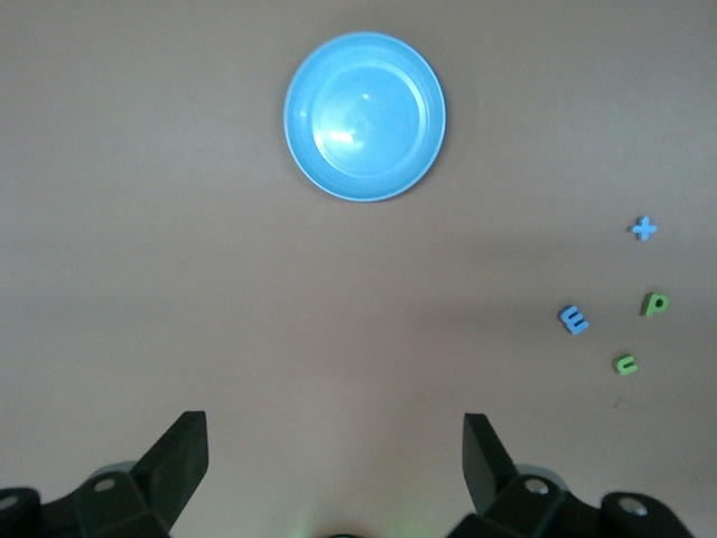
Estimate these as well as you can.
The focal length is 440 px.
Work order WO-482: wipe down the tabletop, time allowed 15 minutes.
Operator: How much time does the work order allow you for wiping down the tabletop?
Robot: 15 minutes
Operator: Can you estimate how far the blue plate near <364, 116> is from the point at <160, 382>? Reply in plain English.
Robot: Straight-line distance, the point at <160, 382> to the blue plate near <364, 116>: 19.0 inches.
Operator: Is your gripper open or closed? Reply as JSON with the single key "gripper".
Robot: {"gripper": "open"}
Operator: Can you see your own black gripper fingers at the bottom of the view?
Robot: Yes, both of them.
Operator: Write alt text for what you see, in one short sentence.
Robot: A round blue plate and four small blue and green pieces lie on a plain grey-beige surface in front of a black gripper.
